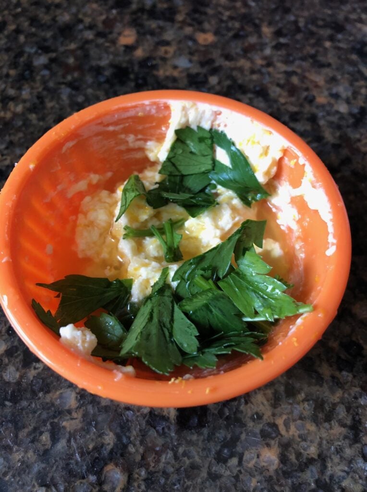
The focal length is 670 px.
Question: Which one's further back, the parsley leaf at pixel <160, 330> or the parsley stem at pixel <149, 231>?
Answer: the parsley stem

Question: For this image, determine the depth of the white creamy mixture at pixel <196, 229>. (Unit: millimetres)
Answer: 210 millimetres

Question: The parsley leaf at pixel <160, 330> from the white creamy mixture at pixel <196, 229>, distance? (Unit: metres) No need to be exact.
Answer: 0.04 metres

